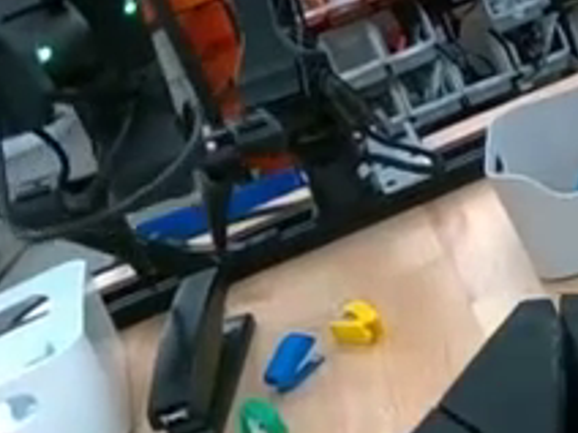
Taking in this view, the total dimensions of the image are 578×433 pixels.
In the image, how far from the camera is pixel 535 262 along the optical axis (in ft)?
1.80

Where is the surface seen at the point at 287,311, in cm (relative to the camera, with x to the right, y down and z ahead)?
(0.3, 7.3, 69.1)

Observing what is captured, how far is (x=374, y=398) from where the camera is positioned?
0.52m

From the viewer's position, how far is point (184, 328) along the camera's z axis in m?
0.62

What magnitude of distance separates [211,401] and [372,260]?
19.5 centimetres

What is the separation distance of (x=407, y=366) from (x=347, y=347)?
0.07 m

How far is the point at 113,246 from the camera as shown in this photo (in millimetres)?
770

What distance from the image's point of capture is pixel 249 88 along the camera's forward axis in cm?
73.3

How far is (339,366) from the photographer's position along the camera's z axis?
0.58m

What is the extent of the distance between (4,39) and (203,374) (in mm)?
229

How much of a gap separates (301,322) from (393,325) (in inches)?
3.60

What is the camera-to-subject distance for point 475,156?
0.77 metres

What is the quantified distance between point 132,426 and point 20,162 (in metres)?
0.19

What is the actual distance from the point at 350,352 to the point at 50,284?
282 mm

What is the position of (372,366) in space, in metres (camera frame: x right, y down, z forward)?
(0.054, 0.094, 0.559)

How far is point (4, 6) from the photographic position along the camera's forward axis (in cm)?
53.0

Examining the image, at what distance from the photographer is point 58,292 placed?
74.8cm

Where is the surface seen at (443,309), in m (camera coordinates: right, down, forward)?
(0.103, 0.062, 0.582)
